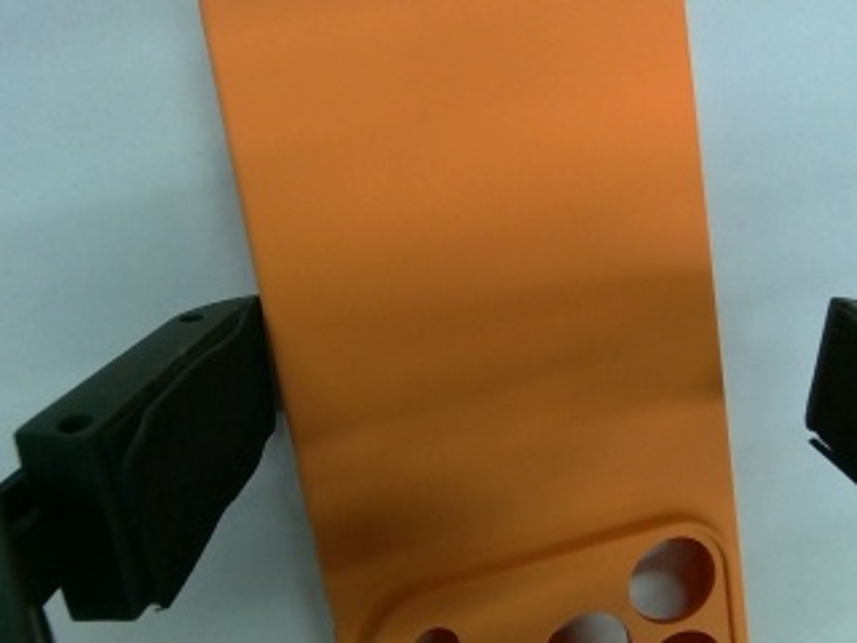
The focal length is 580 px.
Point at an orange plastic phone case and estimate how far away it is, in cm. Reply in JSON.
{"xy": [461, 132], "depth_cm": 9.1}
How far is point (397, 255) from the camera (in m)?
0.091
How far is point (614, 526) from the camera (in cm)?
10.4
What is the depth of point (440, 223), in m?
0.092
